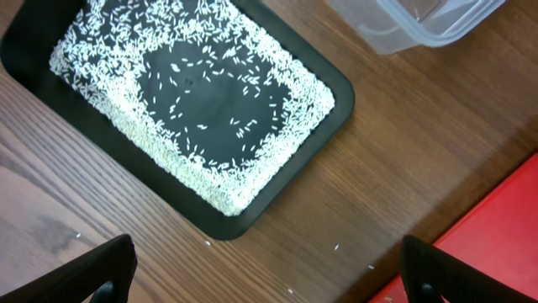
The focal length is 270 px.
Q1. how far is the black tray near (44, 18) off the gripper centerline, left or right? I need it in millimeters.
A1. The lateral offset of the black tray from the gripper fingertips is 206 millimetres to the left.

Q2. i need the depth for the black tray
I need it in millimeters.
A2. In this image, the depth of the black tray is roughly 248 millimetres.

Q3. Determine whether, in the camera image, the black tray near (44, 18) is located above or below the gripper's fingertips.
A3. The black tray near (44, 18) appears above the gripper's fingertips in the camera image.

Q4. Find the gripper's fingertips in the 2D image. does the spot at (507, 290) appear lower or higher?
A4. The spot at (507, 290) is lower in the 2D image.

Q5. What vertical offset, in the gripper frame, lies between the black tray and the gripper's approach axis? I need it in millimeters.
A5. Looking through the wrist camera, the vertical separation between the gripper's forward line and the black tray is 73 millimetres up.

